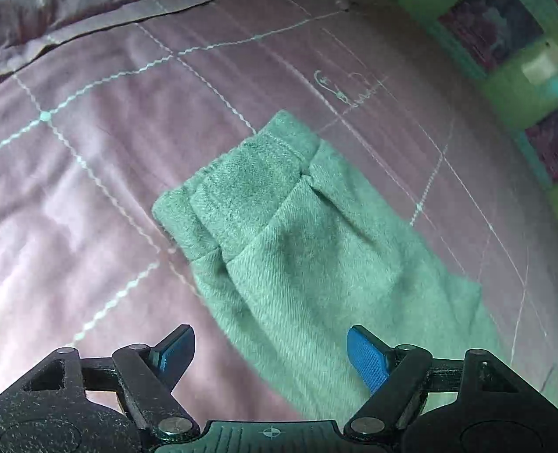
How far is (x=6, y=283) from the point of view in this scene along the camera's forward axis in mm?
127

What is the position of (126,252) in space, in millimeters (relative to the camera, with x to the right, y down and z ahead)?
(-88, 14, 170)

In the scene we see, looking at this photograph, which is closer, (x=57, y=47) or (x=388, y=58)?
(x=57, y=47)

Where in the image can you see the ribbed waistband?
[237, 181]

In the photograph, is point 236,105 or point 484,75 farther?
point 484,75

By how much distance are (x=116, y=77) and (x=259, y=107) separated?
0.13m

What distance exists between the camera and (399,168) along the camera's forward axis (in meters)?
0.35

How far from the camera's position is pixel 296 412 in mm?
175

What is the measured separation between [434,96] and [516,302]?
40.1 centimetres

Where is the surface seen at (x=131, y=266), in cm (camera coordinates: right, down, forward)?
(-8.3, 2.2, 16.8)

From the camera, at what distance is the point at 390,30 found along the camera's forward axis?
619mm

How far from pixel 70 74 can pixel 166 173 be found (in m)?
0.13

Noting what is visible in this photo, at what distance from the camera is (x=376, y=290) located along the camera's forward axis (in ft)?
0.74

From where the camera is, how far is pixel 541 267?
0.50m

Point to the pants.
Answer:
[294, 248]

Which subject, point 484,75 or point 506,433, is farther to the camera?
point 484,75

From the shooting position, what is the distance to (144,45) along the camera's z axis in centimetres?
25.0

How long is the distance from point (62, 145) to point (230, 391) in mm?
190

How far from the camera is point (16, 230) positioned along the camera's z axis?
0.14 m

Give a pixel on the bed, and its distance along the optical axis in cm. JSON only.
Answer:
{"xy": [52, 221], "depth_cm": 15.4}
